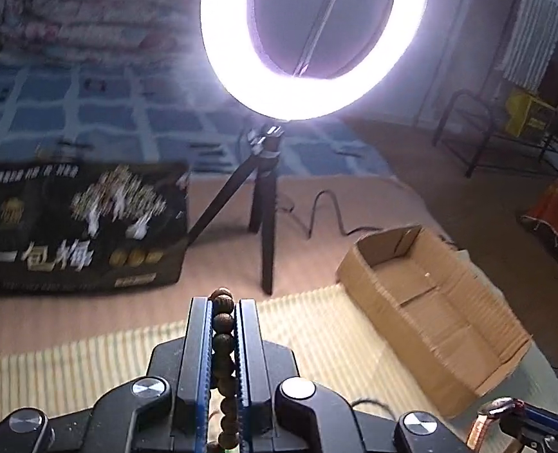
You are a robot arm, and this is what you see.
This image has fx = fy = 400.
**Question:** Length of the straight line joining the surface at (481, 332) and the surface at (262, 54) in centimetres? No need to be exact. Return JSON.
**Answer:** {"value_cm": 48}

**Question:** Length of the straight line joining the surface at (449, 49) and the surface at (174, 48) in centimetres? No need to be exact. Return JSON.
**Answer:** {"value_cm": 171}

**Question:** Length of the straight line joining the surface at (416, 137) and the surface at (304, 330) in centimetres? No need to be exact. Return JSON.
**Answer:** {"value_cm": 195}

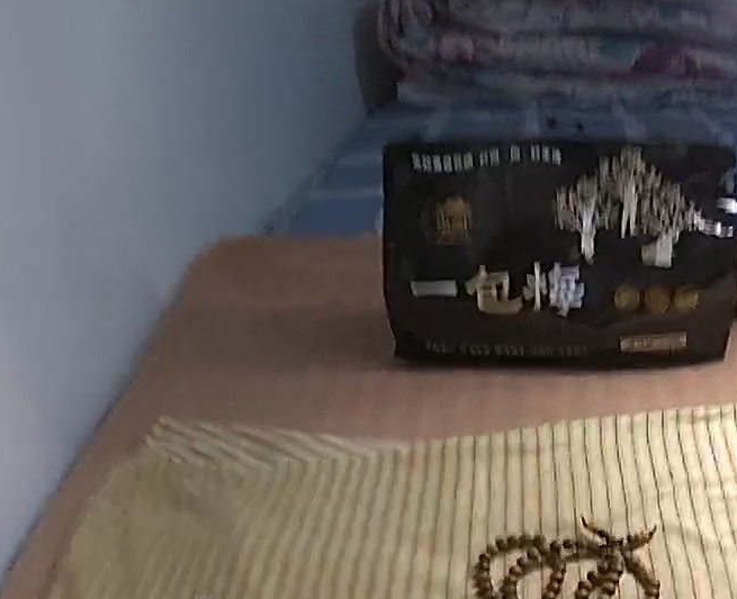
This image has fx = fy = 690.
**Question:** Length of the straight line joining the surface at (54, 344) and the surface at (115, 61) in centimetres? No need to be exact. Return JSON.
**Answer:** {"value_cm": 23}

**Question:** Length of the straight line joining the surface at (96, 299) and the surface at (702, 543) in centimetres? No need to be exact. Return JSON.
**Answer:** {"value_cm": 45}

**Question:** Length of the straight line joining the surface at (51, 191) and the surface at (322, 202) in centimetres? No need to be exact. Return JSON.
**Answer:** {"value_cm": 45}

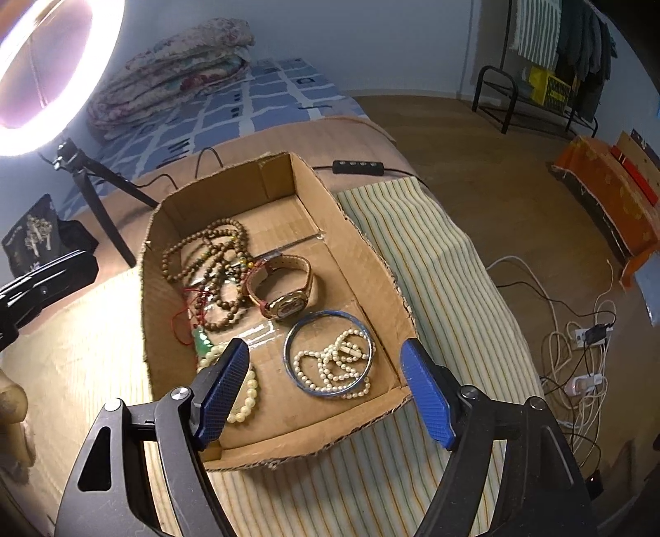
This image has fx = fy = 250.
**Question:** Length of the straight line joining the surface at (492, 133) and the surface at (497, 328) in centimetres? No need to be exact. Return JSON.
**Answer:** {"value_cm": 144}

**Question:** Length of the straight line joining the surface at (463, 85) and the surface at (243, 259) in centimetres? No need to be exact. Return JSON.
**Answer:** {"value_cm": 202}

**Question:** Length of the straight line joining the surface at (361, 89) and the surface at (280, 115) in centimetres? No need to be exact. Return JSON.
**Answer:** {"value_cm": 117}

